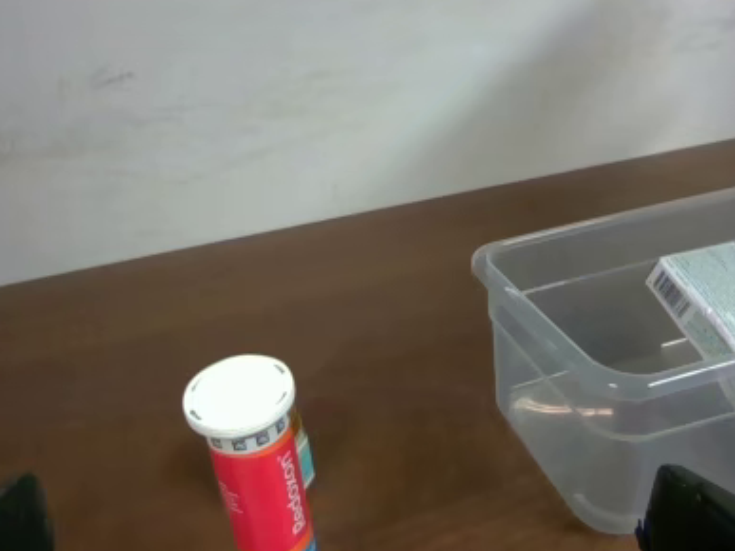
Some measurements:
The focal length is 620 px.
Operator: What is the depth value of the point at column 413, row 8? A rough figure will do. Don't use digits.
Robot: Fifty-eight centimetres
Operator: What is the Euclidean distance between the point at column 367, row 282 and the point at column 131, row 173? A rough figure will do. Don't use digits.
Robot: Twenty-five centimetres
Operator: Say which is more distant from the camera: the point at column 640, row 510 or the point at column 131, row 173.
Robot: The point at column 131, row 173
